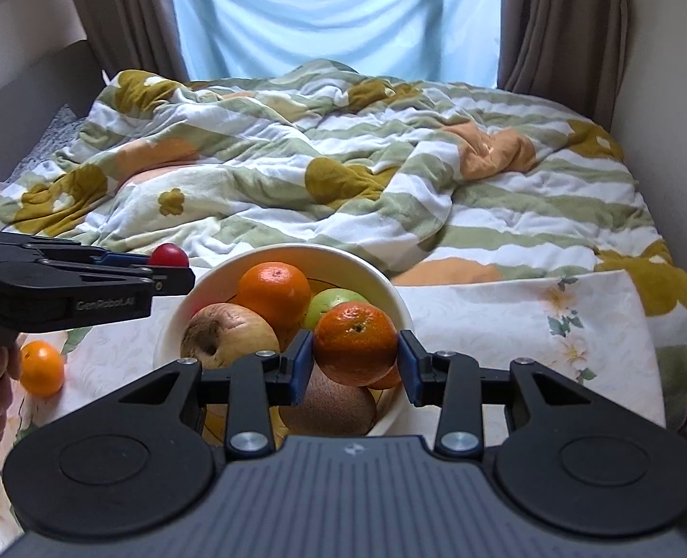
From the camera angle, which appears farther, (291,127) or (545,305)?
(291,127)

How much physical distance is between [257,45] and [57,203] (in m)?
0.97

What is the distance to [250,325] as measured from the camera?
0.22 m

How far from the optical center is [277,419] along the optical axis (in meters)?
0.24

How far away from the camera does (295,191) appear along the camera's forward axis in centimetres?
65.8

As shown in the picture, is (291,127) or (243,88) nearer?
(291,127)

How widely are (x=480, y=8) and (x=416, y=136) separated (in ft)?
2.43

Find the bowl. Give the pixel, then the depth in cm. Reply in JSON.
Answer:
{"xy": [386, 289], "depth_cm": 26.6}

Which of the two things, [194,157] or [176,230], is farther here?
[194,157]

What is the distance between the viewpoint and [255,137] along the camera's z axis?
0.79 metres

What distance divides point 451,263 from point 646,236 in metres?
0.42

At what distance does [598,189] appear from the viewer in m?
0.60

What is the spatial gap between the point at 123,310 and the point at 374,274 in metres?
0.19

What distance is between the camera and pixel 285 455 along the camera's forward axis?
5.6 cm

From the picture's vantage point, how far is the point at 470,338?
26.9 centimetres

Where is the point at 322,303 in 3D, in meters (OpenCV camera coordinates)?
(-0.014, 0.017, 0.240)

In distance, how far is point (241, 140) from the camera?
2.591 ft

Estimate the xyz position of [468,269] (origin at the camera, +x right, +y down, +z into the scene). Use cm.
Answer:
(17.7, -1.3, 49.0)
